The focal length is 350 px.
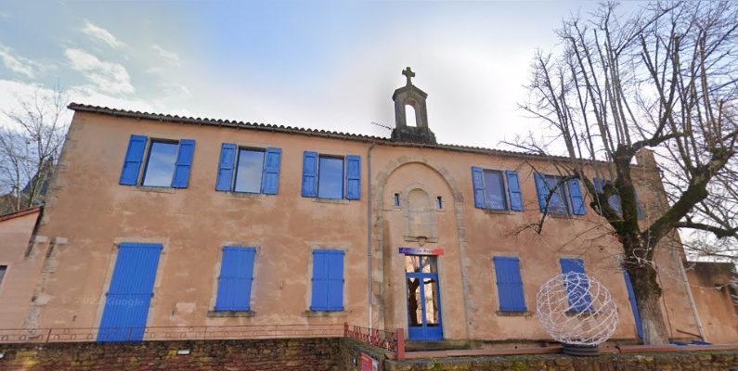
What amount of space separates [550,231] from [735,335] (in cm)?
664

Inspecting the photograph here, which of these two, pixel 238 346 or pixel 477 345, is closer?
pixel 238 346

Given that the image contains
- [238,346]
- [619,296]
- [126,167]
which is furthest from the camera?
[619,296]

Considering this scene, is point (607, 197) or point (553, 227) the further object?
point (553, 227)

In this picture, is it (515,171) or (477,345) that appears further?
(515,171)

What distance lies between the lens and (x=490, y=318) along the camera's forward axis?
10500 millimetres

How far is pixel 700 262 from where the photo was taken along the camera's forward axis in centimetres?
1206

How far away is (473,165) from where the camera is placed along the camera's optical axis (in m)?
12.4

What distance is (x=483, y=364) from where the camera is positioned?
539 centimetres

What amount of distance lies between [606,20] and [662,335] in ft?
24.3

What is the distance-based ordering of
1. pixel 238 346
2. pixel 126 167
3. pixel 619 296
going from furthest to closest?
1. pixel 619 296
2. pixel 126 167
3. pixel 238 346

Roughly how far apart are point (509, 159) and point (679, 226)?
216 inches

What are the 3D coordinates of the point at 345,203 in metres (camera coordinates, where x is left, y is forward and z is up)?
(0.72, 10.91, -0.56)

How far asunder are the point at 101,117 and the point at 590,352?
13.1m

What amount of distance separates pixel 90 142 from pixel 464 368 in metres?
11.0

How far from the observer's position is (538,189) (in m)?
12.5

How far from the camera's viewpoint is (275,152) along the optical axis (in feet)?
36.1

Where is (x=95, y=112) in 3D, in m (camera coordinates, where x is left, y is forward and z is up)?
(7.84, 10.11, 2.09)

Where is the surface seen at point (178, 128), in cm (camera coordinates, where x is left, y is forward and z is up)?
(573, 1062, 172)

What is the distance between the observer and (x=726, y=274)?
11914mm

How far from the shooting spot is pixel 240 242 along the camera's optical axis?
32.0ft

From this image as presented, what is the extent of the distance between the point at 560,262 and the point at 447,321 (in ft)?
14.4

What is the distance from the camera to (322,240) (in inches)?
407
